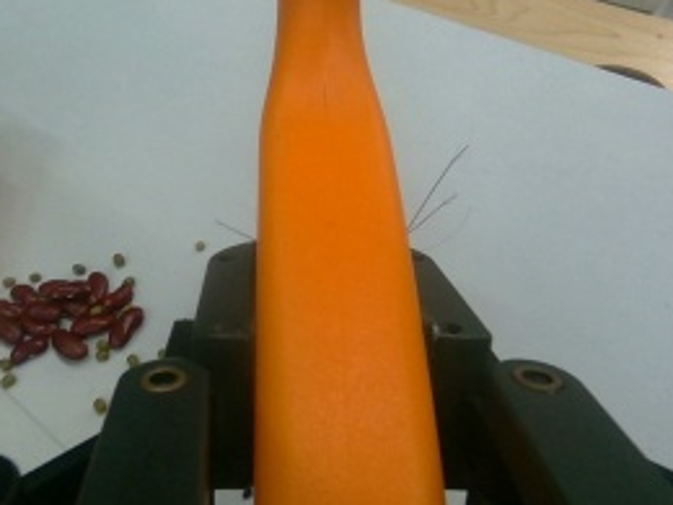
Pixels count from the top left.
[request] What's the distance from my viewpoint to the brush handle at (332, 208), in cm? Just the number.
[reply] 8.9
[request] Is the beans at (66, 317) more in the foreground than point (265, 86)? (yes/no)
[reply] yes
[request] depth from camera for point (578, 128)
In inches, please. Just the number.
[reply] 11.1
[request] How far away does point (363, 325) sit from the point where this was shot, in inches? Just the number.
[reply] 3.1
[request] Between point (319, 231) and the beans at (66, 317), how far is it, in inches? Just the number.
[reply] 6.4
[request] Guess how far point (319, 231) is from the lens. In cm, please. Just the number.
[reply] 8.7
